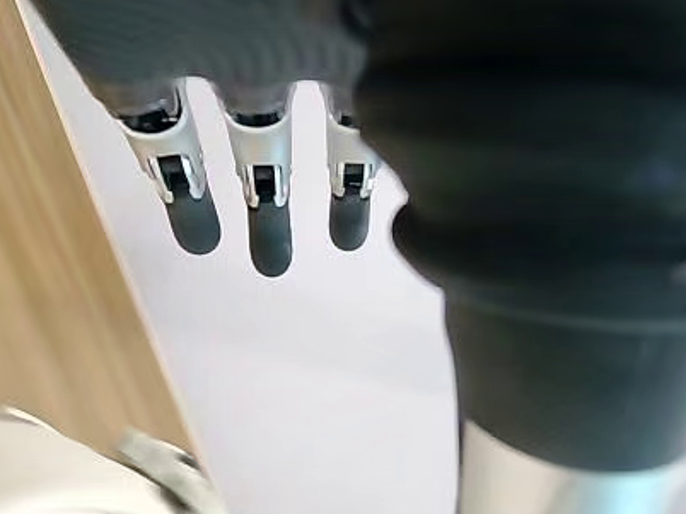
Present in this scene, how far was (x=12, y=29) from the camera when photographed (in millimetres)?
175

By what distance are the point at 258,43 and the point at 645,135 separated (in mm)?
49

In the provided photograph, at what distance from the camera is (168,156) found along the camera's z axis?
0.13 m

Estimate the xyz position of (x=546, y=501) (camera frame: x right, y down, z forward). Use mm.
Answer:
(27, 32, 66)

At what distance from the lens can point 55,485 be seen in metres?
0.10

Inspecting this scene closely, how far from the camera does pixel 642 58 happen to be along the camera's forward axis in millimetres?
42

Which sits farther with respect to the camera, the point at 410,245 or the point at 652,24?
the point at 410,245

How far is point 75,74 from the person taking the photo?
22.5 centimetres

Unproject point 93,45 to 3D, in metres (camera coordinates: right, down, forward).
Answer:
(-0.035, -0.029, 0.076)

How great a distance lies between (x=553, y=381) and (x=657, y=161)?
25mm

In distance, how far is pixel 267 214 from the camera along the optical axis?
0.490 ft

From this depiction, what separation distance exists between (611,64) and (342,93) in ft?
0.16

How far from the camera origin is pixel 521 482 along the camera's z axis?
0.221 ft

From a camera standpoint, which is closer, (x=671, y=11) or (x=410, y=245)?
(x=671, y=11)

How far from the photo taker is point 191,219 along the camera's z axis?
15.0cm

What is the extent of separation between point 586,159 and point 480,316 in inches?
0.81

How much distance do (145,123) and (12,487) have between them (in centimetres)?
8.1

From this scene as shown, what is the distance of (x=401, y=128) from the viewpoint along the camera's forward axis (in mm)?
52

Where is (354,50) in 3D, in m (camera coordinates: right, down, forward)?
(0.001, -0.025, 0.067)
